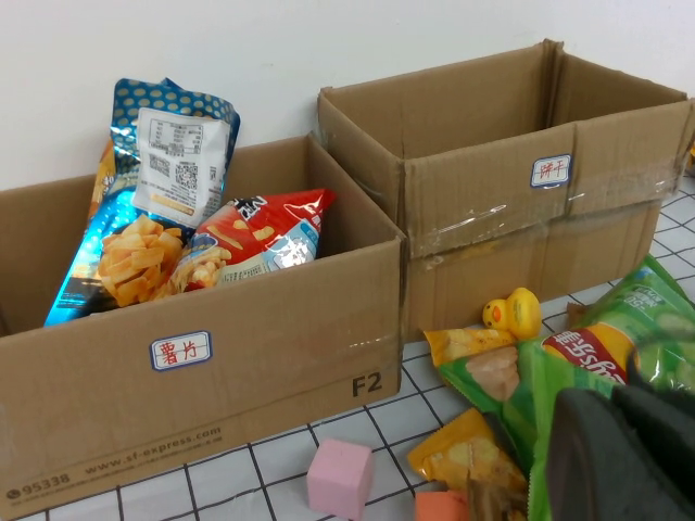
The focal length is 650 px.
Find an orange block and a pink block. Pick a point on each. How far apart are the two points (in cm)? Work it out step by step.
Orange block: pixel (432, 505), depth ≈ 41.4 cm
Pink block: pixel (341, 471), depth ≈ 44.2 cm
Difference across the image ≈ 5.9 cm
Depth difference = 44.2 - 41.4 = 2.8 cm
Straight-line distance = sqrt(difference across the image^2 + depth difference^2) = sqrt(5.9^2 + 2.8^2) = 6.5 cm
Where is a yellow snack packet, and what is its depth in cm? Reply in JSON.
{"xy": [462, 453], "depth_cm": 45.7}
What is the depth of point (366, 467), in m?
0.447
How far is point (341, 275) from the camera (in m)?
0.446
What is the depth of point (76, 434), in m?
0.435
